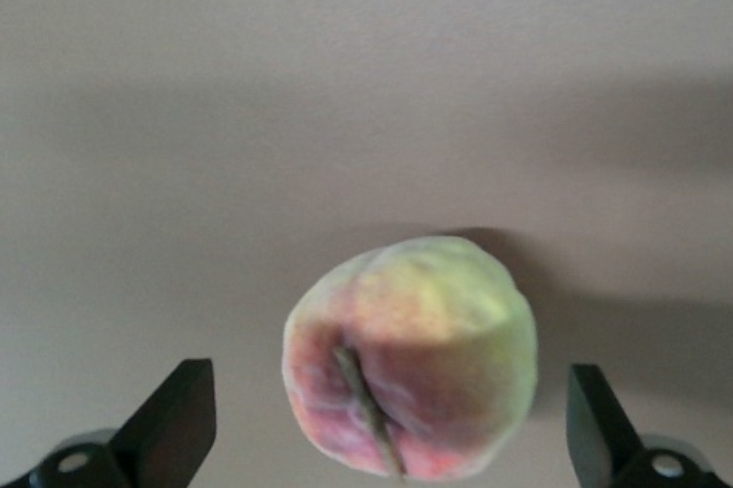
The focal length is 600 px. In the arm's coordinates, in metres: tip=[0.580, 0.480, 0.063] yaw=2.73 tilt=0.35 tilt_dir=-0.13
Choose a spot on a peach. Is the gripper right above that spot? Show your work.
Peach: at (412, 373)
Going straight down, the gripper lands at: (396, 376)
Error right in the image ~ 0.005 m
Error up in the image ~ 0.002 m
Image right, in the arm's axes = (cos(yaw), sin(yaw)) = (cos(2.73), sin(2.73)) = (-0.916, 0.400)
Image up, in the arm's axes = (-sin(yaw), cos(yaw)) = (-0.400, -0.916)
Move = error right * image right + error up * image up = 0.005 * (-0.916, 0.400) + 0.002 * (-0.400, -0.916) = (-0.005, 0.000) m
Target = tip + move = (0.580, 0.480) + (-0.005, 0.000) = (0.575, 0.480) m
Distance to move = sqrt((-0.005)**2 + 0.000**2) = 0.005 m
Lined up (within 0.02 m)? 0.005 < 0.02, so yes
